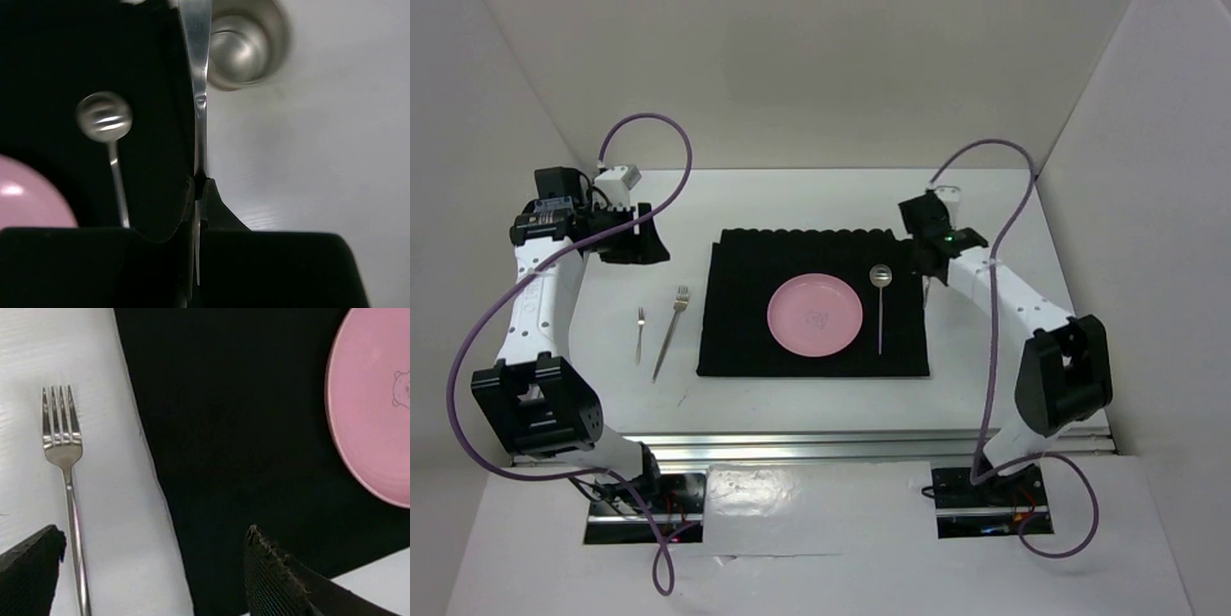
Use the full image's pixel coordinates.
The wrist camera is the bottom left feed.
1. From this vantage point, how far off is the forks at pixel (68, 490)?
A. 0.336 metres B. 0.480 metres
A
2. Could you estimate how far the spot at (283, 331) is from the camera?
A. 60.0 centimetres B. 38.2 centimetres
B
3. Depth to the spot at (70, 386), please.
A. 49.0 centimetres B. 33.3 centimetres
B
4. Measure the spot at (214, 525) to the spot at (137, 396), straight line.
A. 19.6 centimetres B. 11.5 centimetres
B
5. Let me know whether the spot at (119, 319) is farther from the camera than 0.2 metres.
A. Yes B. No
A
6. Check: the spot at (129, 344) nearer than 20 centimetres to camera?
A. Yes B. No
B
